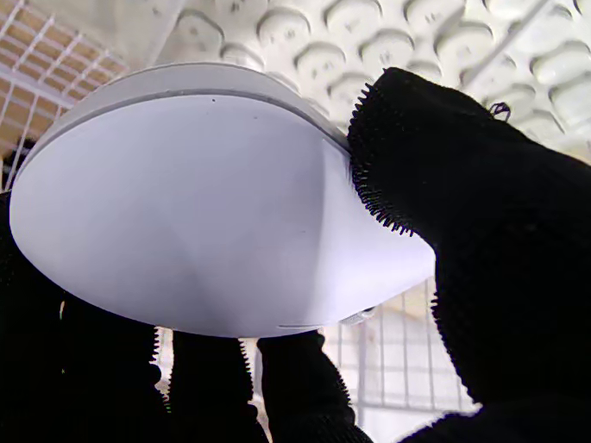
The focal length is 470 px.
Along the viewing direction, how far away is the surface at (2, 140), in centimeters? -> It's about 35.4 cm away.
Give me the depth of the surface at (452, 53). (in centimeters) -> Close to 16.5 cm.
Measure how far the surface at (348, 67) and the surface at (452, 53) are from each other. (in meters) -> Just about 0.035 m.
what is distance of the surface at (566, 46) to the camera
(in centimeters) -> Its depth is about 16.2 cm.
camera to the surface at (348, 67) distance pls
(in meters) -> Looks like 0.173 m.
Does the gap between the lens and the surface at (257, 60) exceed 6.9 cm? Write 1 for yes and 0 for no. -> 1
